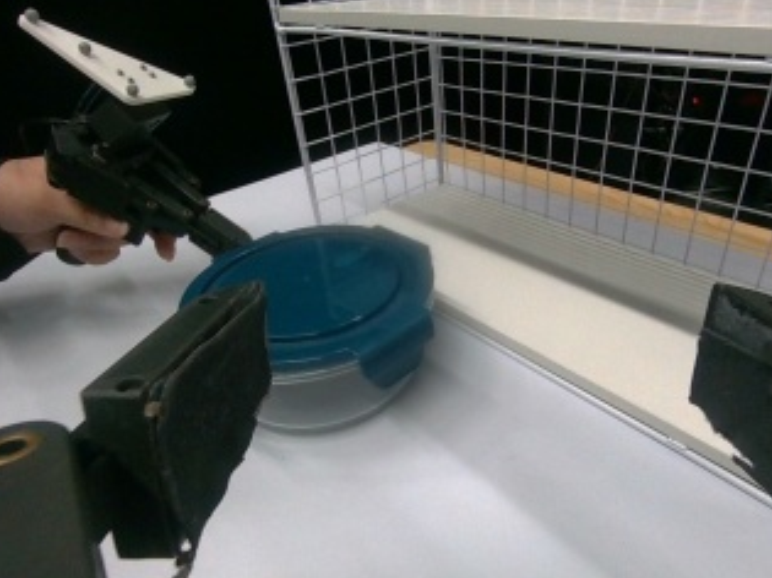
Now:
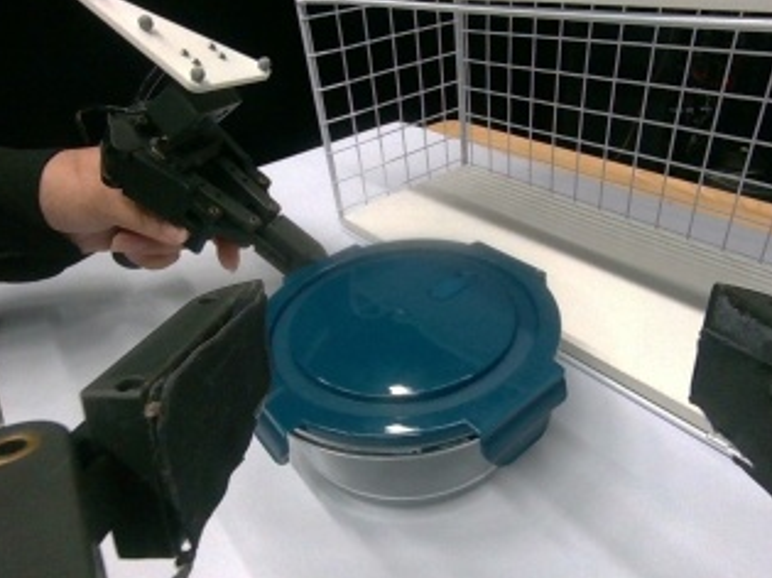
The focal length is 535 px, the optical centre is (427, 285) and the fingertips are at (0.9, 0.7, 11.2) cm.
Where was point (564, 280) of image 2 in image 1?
[536, 294]
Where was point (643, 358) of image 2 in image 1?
[609, 368]
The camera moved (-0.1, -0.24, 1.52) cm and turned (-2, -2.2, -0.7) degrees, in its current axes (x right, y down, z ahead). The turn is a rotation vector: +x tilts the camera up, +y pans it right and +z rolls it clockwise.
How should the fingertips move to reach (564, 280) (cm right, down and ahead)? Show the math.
In image 1: (536, 294)
Lens distortion: small
Corrected for the turn = (536, 294) rotated by (2, 2.2, 0.7) degrees = (558, 277)
Shift in x = 558 - 564 = -6 px, too small to triangulate
Depth ≈ 36.2 cm
Right of the camera = (x - centre x) · depth / focal length = (564 - 427) · 36.2 / 535 = 9.3 cm
Down from the camera = (y - centre y) · depth / focal length = (280 - 285) · 36.2 / 535 = -0.3 cm
From the fingertips = (right, down, depth) - fingertips = (9.3, -0.3, 36.2) - (0.9, 0.7, 11.2) = (8.4, -1.0, 25.0) cm
Would the fingertips close on that exact spot? no
